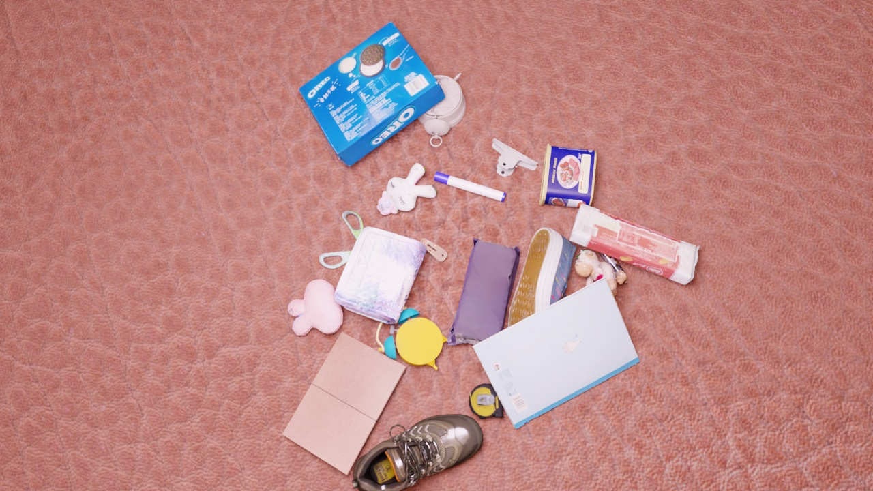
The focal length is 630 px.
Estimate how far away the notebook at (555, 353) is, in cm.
107.5
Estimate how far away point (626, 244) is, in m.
1.109
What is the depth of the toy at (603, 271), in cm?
112.1
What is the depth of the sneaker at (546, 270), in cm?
112.9
